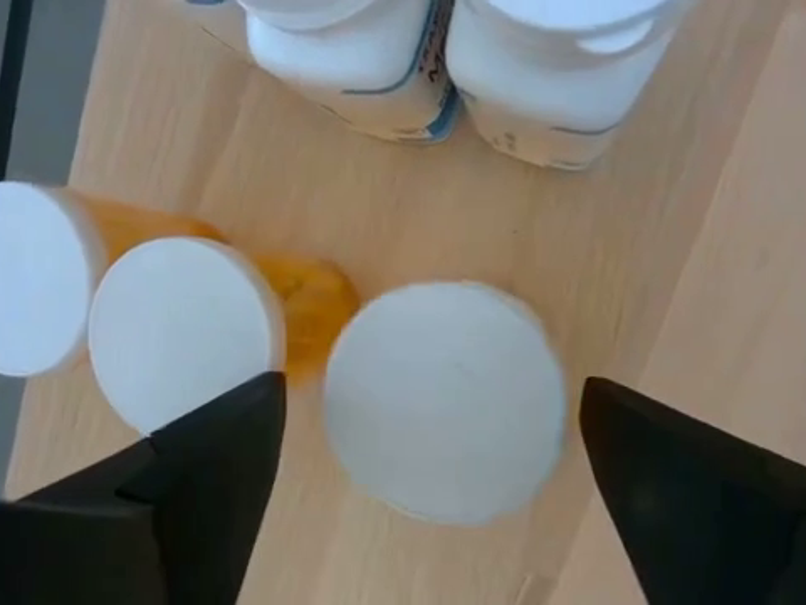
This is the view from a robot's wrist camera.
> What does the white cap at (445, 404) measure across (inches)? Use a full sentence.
From the image, the width of the white cap at (445, 404) is estimated at 1.7 in.
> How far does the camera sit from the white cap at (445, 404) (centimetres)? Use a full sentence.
The white cap at (445, 404) has a depth from the camera of 9.8 cm.
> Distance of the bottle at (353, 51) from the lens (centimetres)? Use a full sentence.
The bottle at (353, 51) lies at roughly 10.2 cm from the camera.
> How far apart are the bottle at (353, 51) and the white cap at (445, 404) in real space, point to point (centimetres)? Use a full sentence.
From the bottle at (353, 51) to the white cap at (445, 404) it is 6.8 cm.
